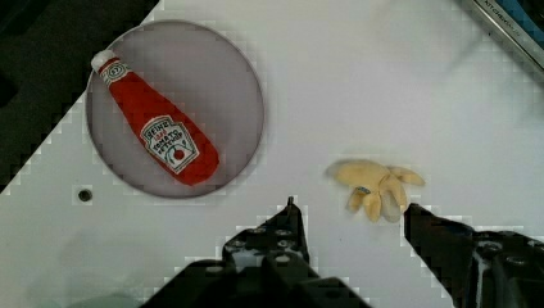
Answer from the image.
Prompt: Give the depth of the point at 262,171 relative to the camera.
Response: The point at 262,171 appears at a camera distance of 572 mm.

Prompt: Where along the depth axis is the worktop at 359,82, counting from the camera?
Response: From the lens, the worktop at 359,82 is about 584 mm away.

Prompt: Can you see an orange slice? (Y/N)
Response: N

Prompt: How far does the camera sit from the point at 95,227?
Response: The point at 95,227 appears at a camera distance of 564 mm.

